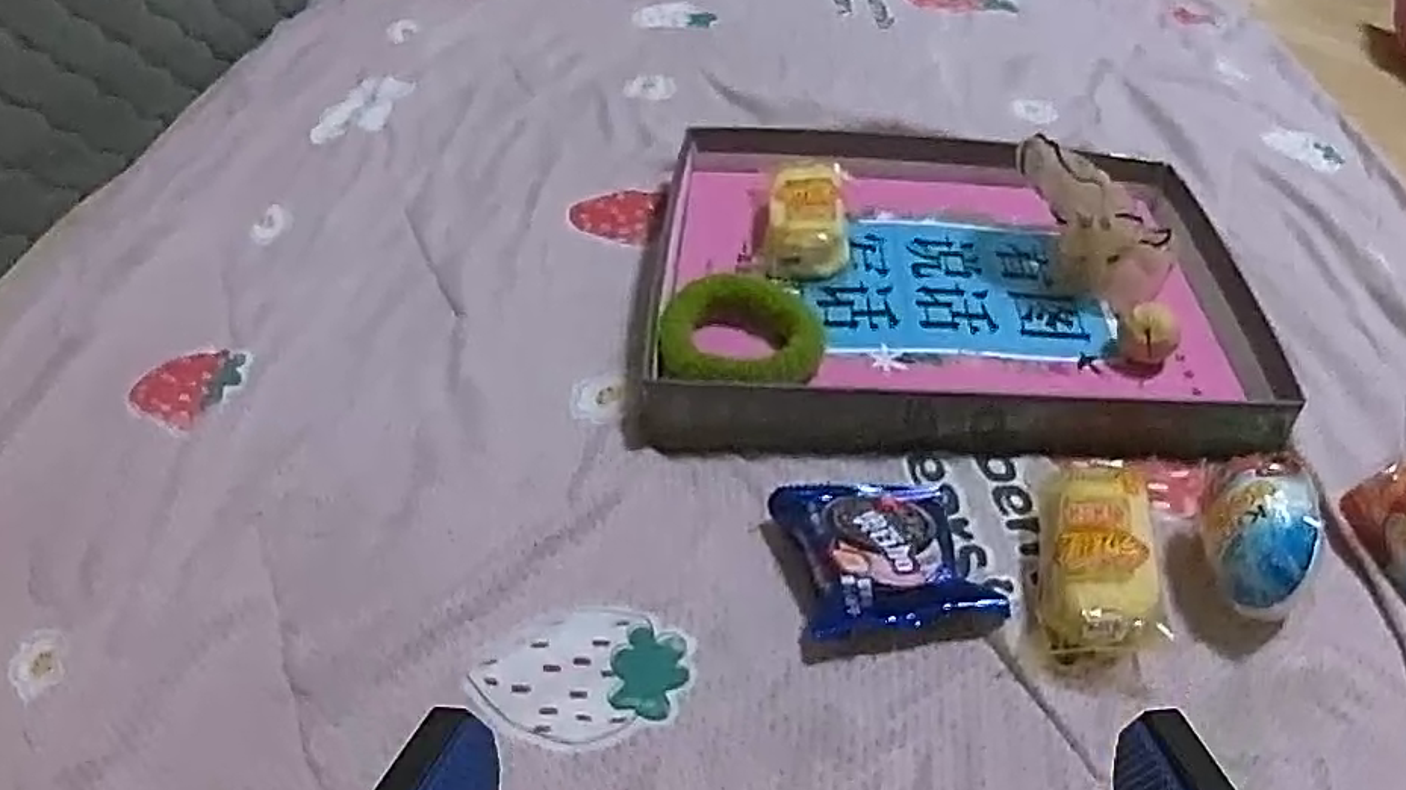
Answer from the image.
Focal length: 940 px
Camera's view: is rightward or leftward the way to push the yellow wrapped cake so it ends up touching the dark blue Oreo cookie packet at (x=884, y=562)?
leftward
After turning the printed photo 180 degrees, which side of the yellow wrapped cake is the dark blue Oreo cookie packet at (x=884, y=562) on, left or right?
right
